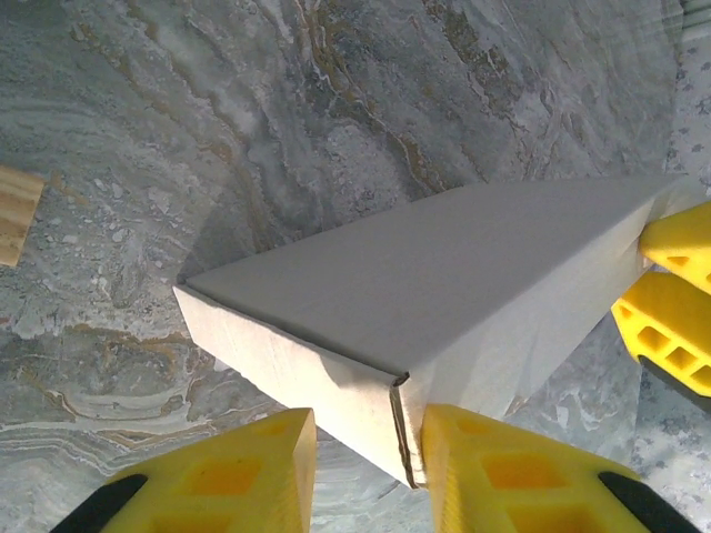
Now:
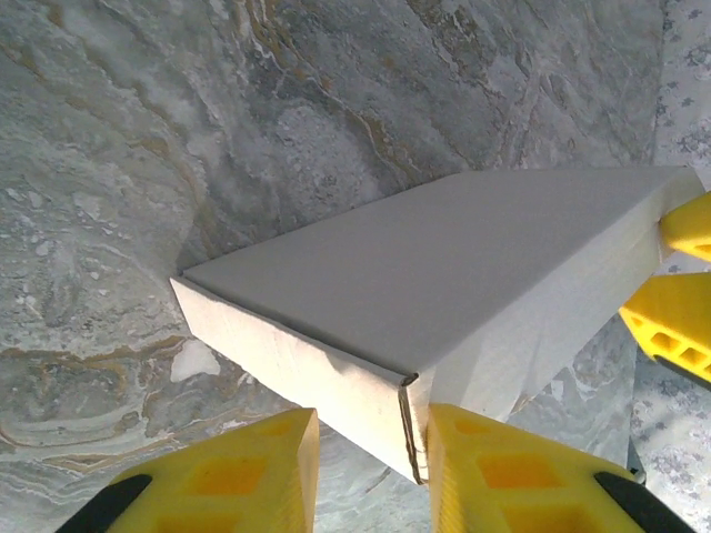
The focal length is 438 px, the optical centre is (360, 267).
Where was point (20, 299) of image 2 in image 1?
[94, 279]
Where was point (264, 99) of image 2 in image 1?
[318, 116]
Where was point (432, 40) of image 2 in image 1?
[467, 74]
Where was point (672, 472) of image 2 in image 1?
hidden
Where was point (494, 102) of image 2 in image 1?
[519, 135]
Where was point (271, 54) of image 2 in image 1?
[327, 77]
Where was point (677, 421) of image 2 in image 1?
[677, 460]
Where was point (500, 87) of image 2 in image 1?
[525, 121]
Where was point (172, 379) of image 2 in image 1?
[215, 368]
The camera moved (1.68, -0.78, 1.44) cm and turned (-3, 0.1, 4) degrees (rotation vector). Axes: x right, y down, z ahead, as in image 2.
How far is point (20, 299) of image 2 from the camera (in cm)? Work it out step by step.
In image 1: (94, 279)
Lens distortion: small
Corrected for the turn = (94, 279) rotated by (3, -0.1, -4) degrees = (94, 275)
Disparity in x = 94 − 20 = 74 px
Pixels from centre = 94 − 360 = -266 px
Depth = (focal length × move right − pixels from centre × move ahead) / disparity = (438 × 1.68 − (-266) × 1.44) / 74 = (735.84 − (-383.04)) / 74 = 1118.88 / 74 = 15.1 cm
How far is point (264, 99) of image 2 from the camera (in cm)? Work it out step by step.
In image 1: (318, 116)
Lens distortion: small
Corrected for the turn = (318, 116) rotated by (3, -0.1, -4) degrees = (305, 93)
Disparity in x = 305 − 264 = 41 px
Pixels from centre = 305 − 360 = -55 px
Depth = (focal length × move right − pixels from centre × move ahead) / disparity = (438 × 1.68 − (-55) × 1.44) / 41 = (735.84 − (-79.2)) / 41 = 815.04 / 41 = 19.9 cm
